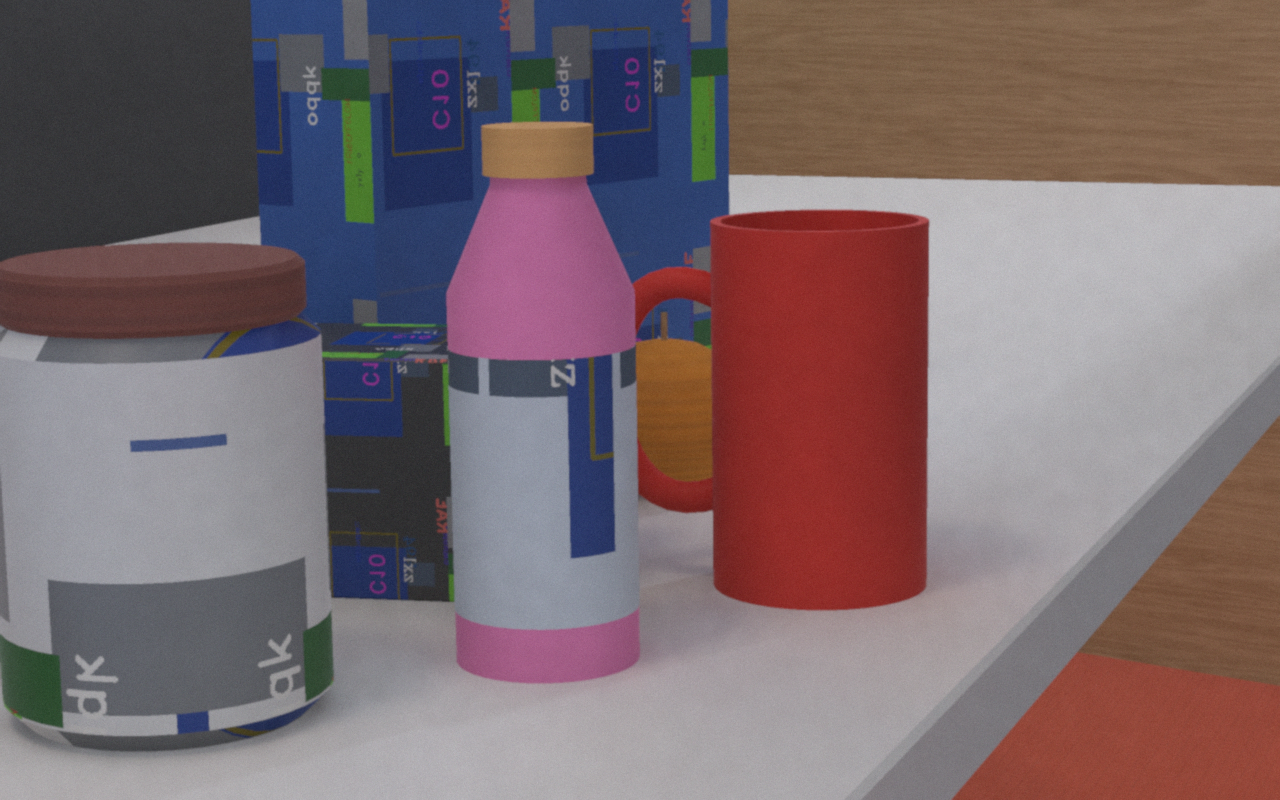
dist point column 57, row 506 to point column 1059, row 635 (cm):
32.0
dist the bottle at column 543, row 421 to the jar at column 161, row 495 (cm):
10.8
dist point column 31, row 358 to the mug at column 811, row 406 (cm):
23.6
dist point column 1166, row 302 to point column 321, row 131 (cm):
67.9
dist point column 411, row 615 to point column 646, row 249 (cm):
24.7
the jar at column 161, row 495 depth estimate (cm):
58.6
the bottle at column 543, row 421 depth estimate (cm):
64.3
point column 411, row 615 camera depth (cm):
72.6
